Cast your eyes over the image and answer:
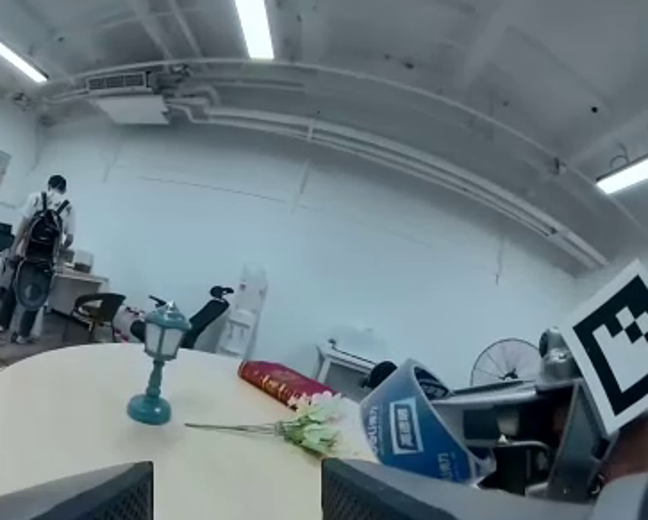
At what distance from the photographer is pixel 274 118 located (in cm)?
288.9

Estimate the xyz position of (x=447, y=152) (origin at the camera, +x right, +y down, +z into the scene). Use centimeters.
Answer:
(146.2, -127.6, 329.4)

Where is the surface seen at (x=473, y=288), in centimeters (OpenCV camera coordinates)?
(182.5, 26.9, 331.2)

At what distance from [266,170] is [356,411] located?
3.081m

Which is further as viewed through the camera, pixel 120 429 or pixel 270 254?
pixel 270 254

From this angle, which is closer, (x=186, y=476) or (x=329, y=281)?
(x=186, y=476)

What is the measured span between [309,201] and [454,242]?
177.9cm

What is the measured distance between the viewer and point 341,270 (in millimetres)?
3111

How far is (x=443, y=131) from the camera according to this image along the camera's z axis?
3297 millimetres

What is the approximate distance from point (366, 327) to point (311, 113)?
2.509 metres

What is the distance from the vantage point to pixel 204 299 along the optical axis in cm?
283.4

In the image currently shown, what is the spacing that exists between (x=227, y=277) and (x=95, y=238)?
200.5 cm

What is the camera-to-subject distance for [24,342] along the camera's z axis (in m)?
1.481

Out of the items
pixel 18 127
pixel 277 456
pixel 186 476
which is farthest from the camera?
pixel 18 127

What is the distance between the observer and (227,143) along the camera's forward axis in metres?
3.346

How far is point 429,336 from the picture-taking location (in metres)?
3.086

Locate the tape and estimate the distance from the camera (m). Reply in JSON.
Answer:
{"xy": [415, 424], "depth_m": 0.140}

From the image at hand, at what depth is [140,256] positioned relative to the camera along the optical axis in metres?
2.865
